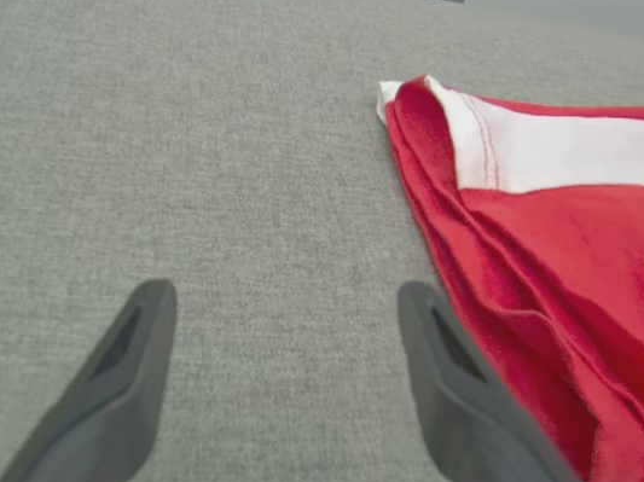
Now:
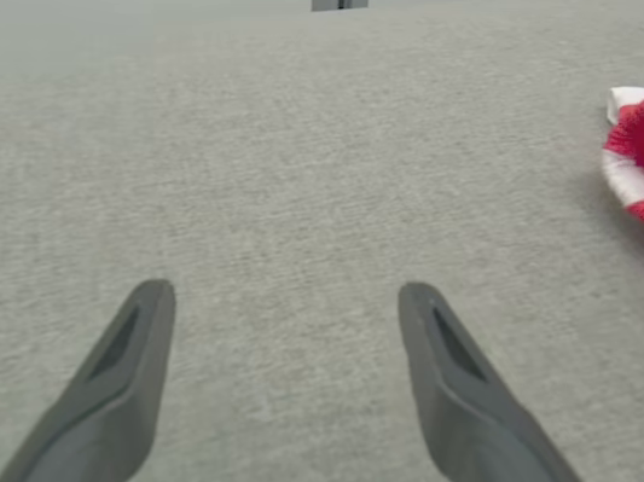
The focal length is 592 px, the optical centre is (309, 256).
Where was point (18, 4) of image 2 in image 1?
out of view
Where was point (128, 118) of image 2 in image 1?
[291, 62]
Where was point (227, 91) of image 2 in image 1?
[382, 59]
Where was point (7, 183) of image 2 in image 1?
[184, 95]
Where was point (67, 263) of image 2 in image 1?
[248, 186]
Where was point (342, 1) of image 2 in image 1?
out of view
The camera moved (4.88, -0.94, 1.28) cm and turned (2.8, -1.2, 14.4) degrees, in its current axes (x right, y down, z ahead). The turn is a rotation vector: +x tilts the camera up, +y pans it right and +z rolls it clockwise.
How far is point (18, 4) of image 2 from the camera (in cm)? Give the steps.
Match in image 1: out of view, so can't triangulate
Estimated depth: about 54.8 cm
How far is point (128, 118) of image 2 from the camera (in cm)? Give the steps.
Match in image 1: (291, 62)
Lens distortion: small
With the camera's turn undone = (291, 62) rotated by (-2.8, 1.2, -14.4) degrees = (260, 102)
Parallax in x = 260 - 128 = 132 px
Pixels from centre = 260 - 309 = -49 px
Depth = (focal length * move right - pixels from centre * move ahead) / parallax = (592 * 4.88 - (-49) * 1.28) / 132 = (2888.96 - (-62.72)) / 132 = 2951.68 / 132 = 22.4 cm
